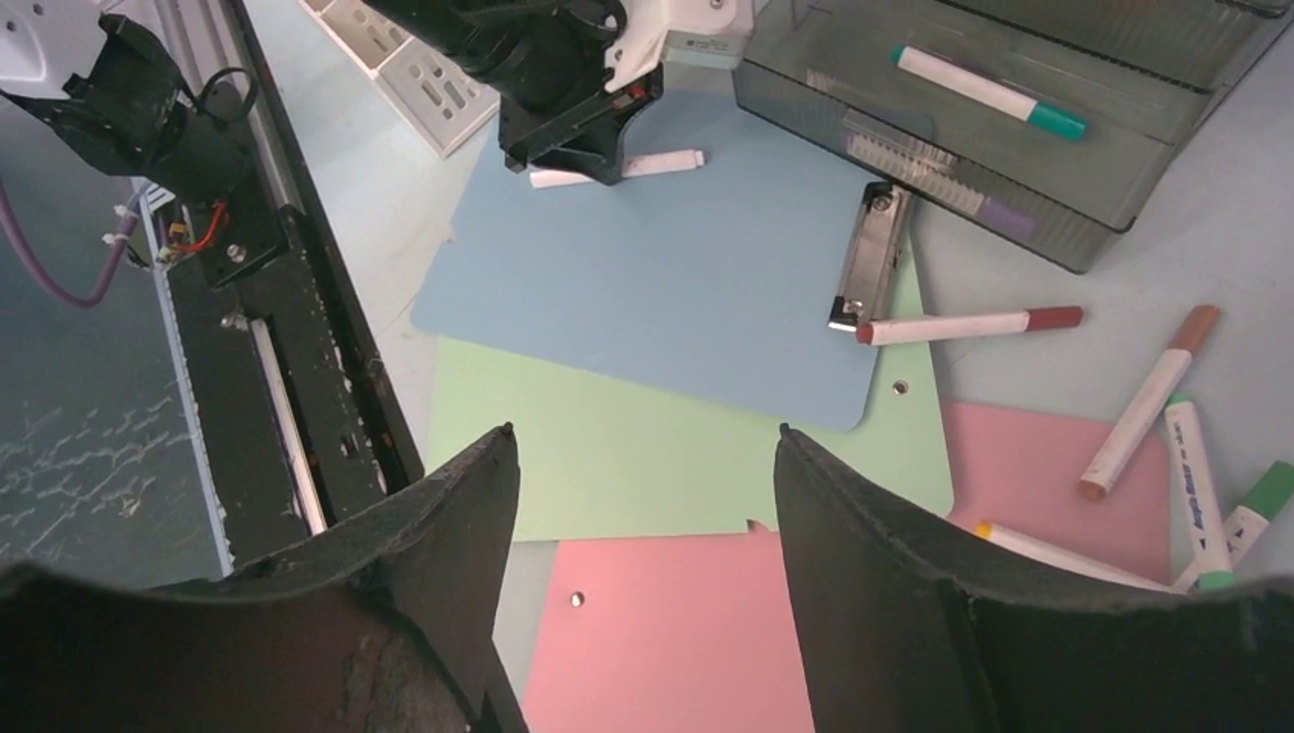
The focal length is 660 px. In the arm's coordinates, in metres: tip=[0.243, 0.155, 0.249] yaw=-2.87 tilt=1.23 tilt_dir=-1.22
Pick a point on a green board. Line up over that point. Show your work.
Green board: pixel (644, 458)
Where the gripper would land: (742, 529)
Offset right in the image ≈ -0.056 m
Offset up in the image ≈ 0.042 m
Image right, in the arm's axes = (cos(yaw), sin(yaw)) = (cos(-2.87), sin(-2.87)) = (-0.963, -0.268)
Image up, in the arm's axes = (-sin(yaw), cos(yaw)) = (0.268, -0.963)
Move = offset right · image right + offset up · image up = -0.056 · (-0.963, -0.268) + 0.042 · (0.268, -0.963) = (0.065, -0.025) m
Target = tip + move = (0.243, 0.155) + (0.065, -0.025) = (0.308, 0.130) m
Distance to move = √(0.065² + (-0.025)²) = 0.070 m
Lined up before moving (within 0.02 m)? 0.070 ≥ 0.02, so no
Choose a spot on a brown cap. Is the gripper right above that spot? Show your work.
Brown cap: pixel (1192, 335)
Where the gripper would land: (742, 529)
Offset right in the image ≈ 0.237 m
Offset up in the image ≈ 0.092 m
Image right, in the arm's axes = (cos(yaw), sin(yaw)) = (cos(-2.87), sin(-2.87)) = (-0.963, -0.268)
Image up, in the arm's axes = (-sin(yaw), cos(yaw)) = (0.268, -0.963)
Move = offset right · image right + offset up · image up = 0.237 · (-0.963, -0.268) + 0.092 · (0.268, -0.963) = (-0.204, -0.152) m
Target = tip + move = (0.243, 0.155) + (-0.204, -0.152) = (0.039, 0.003) m
Distance to move = √((-0.204)² + (-0.152)²) = 0.254 m
Lined up (within 0.02 m)? 0.254 ≥ 0.02, so no
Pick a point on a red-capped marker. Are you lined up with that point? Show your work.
Red-capped marker: pixel (1039, 319)
Where the gripper would land: (742, 529)
Offset right in the image ≈ 0.167 m
Offset up in the image ≈ 0.106 m
Image right, in the arm's axes = (cos(yaw), sin(yaw)) = (cos(-2.87), sin(-2.87)) = (-0.963, -0.268)
Image up, in the arm's axes = (-sin(yaw), cos(yaw)) = (0.268, -0.963)
Move = offset right · image right + offset up · image up = 0.167 · (-0.963, -0.268) + 0.106 · (0.268, -0.963) = (-0.132, -0.147) m
Target = tip + move = (0.243, 0.155) + (-0.132, -0.147) = (0.111, 0.008) m
Distance to move = √((-0.132)² + (-0.147)²) = 0.198 m
Lined up (within 0.02 m)? 0.198 ≥ 0.02, so no
